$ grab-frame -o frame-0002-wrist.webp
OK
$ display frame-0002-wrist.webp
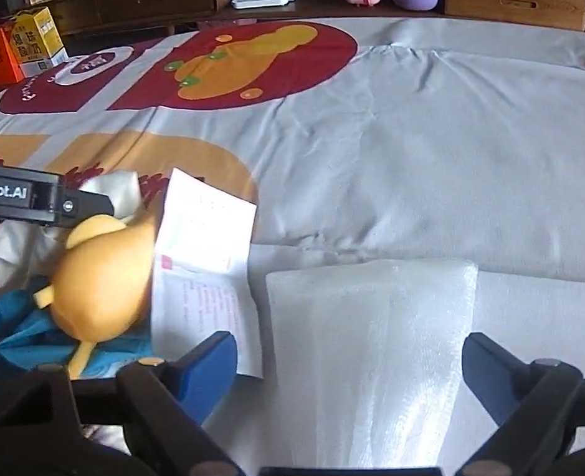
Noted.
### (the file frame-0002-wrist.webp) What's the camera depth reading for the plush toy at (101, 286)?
I'd estimate 18 cm.

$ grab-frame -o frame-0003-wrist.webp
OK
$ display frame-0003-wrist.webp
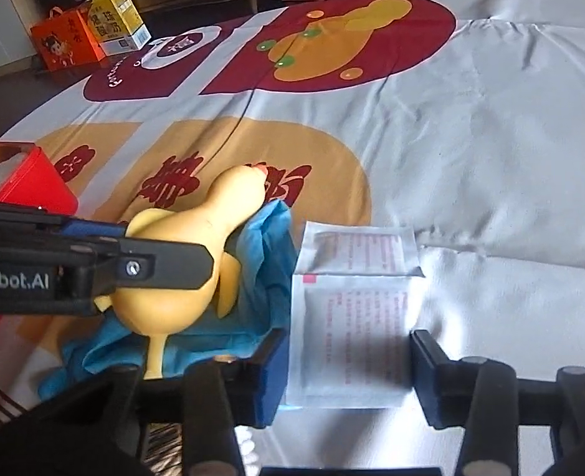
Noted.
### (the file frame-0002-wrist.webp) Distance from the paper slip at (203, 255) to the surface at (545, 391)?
17 cm

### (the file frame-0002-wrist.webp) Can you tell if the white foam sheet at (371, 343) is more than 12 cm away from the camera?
yes

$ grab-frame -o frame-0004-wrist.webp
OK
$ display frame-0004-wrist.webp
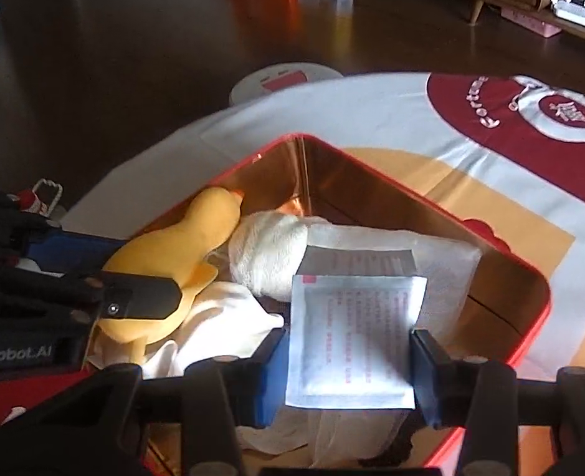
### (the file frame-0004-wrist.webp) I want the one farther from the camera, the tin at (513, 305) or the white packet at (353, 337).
The tin, by depth.

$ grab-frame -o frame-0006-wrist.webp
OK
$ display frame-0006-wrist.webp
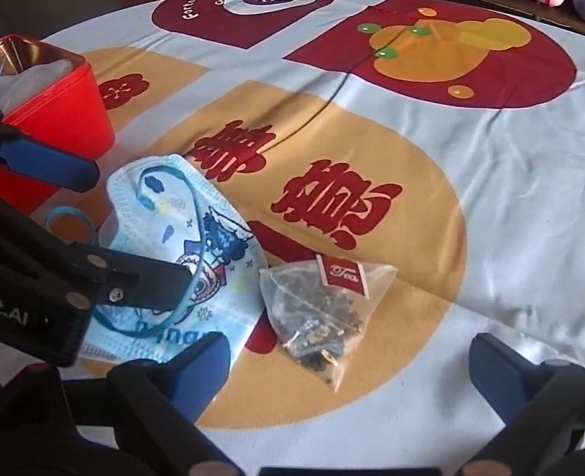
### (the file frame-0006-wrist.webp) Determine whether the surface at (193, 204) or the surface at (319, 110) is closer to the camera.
The surface at (193, 204) is closer.

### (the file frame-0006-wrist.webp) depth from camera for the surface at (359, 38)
38 cm or so.

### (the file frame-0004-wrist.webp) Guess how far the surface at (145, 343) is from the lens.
Approximately 20 cm.

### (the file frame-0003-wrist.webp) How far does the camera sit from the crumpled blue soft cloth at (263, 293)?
Roughly 20 cm from the viewpoint.

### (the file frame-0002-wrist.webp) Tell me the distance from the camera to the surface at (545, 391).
It's about 7 cm away.

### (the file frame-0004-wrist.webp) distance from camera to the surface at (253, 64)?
Estimated at 157 cm.

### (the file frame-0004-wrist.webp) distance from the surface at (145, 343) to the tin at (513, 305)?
About 19 cm apart.

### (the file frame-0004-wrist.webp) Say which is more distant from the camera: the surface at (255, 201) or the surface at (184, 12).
Looks like the surface at (184, 12).

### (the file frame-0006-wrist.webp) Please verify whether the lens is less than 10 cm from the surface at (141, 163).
no

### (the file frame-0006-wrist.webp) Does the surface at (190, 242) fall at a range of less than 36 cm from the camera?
yes

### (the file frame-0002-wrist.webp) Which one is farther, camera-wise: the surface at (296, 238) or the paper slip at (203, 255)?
The surface at (296, 238) is deeper.

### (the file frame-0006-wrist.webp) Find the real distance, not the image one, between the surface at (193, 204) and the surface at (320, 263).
approx 7 cm

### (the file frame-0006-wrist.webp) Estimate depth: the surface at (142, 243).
18 cm, roughly.

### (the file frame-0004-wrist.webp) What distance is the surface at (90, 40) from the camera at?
Looks like 199 cm.

